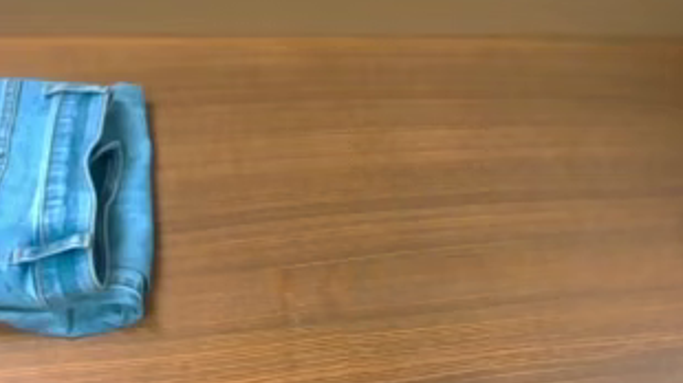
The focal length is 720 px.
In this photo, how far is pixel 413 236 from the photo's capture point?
599 millimetres

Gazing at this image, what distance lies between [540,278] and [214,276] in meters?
0.265

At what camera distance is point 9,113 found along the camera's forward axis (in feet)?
1.774

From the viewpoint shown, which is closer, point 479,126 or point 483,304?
point 483,304

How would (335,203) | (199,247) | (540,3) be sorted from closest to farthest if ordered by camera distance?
(199,247)
(335,203)
(540,3)

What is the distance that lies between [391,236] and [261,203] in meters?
0.111

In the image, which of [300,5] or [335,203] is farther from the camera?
[300,5]

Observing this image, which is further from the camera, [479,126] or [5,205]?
[479,126]

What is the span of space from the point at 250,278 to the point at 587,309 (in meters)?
0.272

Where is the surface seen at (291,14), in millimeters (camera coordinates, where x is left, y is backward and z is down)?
(50, -712, -178)

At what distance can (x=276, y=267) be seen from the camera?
560mm

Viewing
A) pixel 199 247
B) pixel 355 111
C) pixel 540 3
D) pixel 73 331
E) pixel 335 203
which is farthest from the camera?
pixel 540 3

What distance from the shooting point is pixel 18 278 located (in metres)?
0.465

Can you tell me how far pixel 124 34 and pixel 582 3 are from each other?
0.486m

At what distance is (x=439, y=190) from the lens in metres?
0.635

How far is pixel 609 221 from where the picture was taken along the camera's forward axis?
645mm

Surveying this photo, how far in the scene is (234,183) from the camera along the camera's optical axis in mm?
603

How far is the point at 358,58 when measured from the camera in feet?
2.386

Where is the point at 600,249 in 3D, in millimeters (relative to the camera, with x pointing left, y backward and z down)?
(-226, -623, 50)

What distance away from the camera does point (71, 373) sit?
0.484 m

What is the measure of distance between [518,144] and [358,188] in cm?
17.5

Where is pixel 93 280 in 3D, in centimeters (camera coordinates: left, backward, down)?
(16.1, -46.8, 5.7)

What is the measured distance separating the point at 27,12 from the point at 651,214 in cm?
60.5
